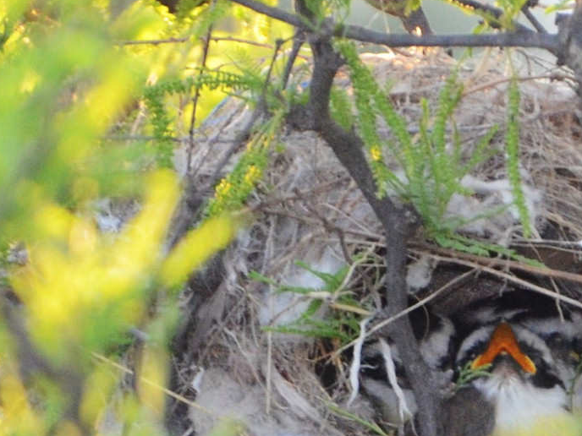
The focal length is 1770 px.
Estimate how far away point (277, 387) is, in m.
0.638
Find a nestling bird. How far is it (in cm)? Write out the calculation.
Location: (496, 384)
Edges: (365, 386), (574, 381)
Size in the image = sqrt((574 - 365)^2 + (386 - 381)^2) = 209 px
Real size ≈ 8.4 cm
Distance from the camera = focal length * real size / size in the image = 1770 * 8.4 / 209 = 71.1 cm
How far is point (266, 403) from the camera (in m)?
0.634
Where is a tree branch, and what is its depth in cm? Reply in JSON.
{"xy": [395, 264], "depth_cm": 57.9}
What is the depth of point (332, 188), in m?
0.653
